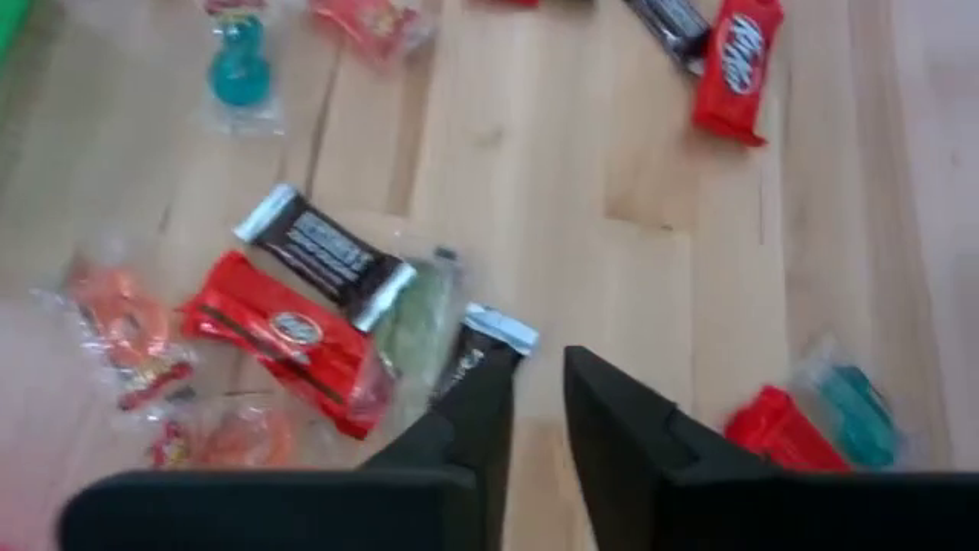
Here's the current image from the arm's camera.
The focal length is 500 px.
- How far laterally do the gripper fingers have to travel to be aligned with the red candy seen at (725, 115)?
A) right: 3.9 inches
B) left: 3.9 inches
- A)
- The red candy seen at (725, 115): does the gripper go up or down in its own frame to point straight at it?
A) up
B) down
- A)
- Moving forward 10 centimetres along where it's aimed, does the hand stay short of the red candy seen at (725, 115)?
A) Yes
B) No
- A)
